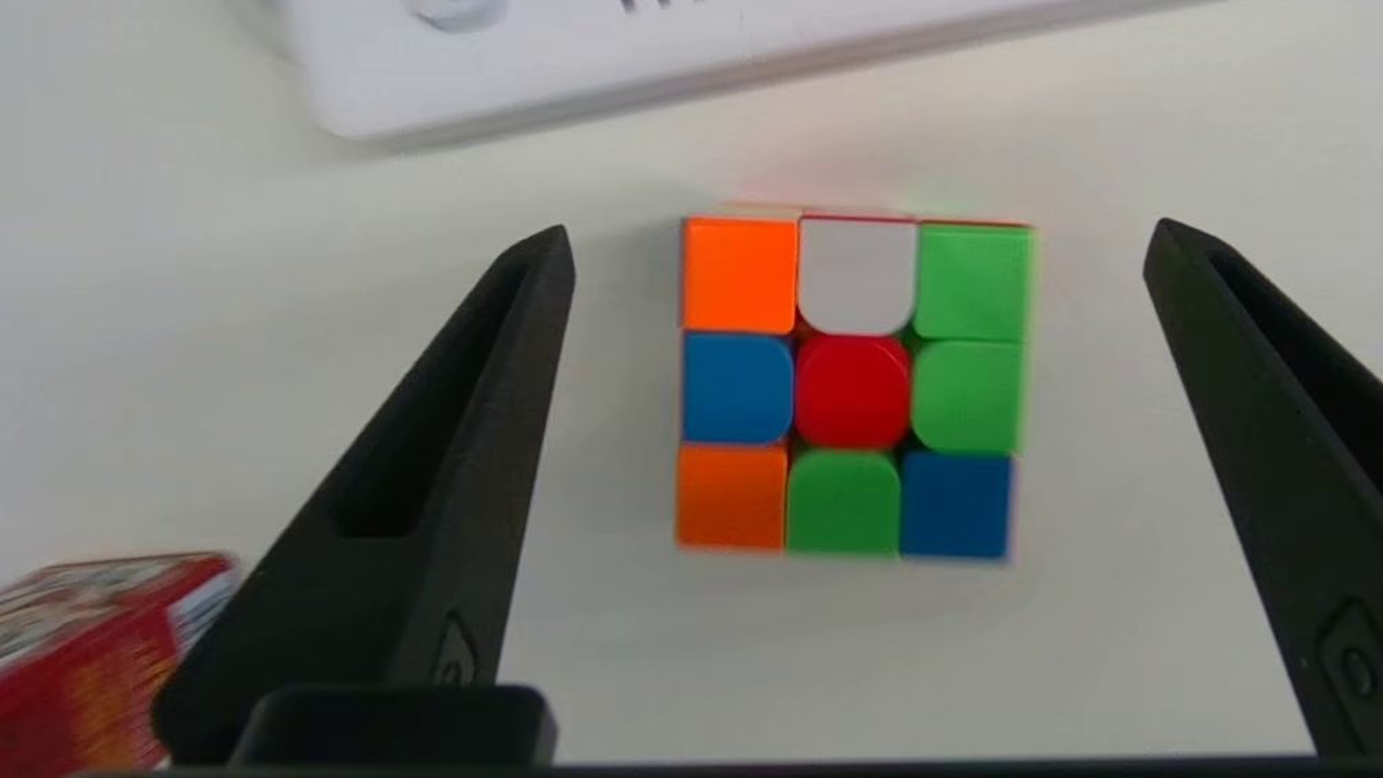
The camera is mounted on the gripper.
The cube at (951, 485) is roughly 2 cm across.
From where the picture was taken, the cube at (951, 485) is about 15 cm away.
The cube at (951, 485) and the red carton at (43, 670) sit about 16 cm from each other.
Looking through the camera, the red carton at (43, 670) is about 15 cm away.
